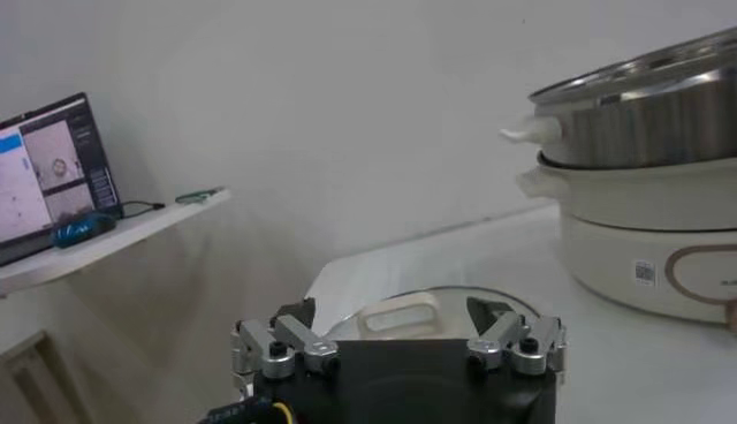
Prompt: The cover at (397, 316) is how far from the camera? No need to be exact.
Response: 42 centimeters

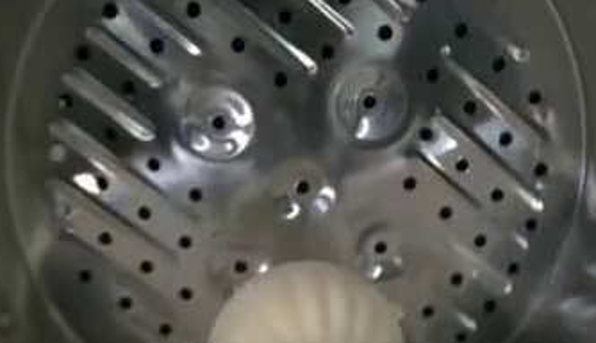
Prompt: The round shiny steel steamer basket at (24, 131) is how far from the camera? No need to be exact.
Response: 25 centimeters

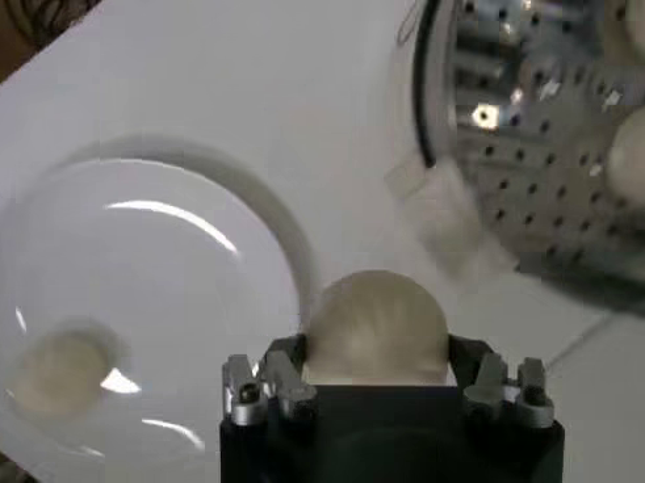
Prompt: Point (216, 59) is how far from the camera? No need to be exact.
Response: 42 centimeters

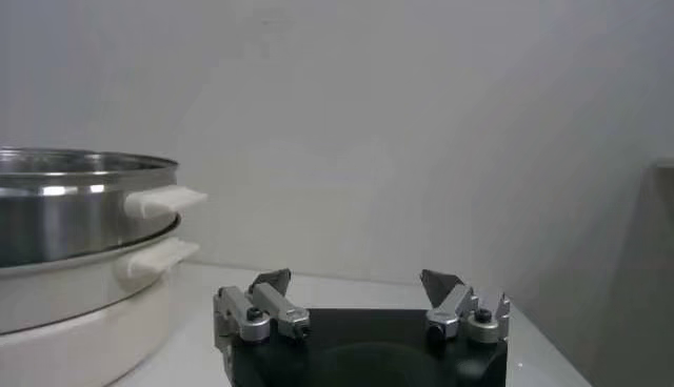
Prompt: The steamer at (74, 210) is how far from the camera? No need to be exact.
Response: 29 centimeters

